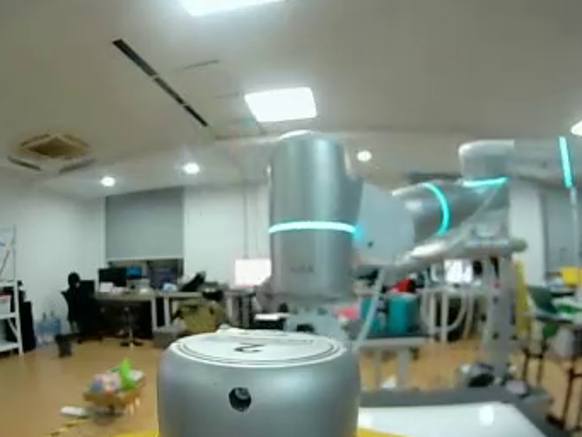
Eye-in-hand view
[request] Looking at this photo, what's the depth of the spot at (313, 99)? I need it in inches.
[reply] About 132.3 in.
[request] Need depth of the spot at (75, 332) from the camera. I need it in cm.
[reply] About 471.0 cm.
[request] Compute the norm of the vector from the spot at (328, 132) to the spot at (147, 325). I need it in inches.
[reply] About 146.8 in.
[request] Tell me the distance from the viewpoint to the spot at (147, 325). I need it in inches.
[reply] About 194.1 in.
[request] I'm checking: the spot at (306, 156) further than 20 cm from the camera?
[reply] Yep.
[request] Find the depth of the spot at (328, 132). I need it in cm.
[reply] About 414.6 cm.
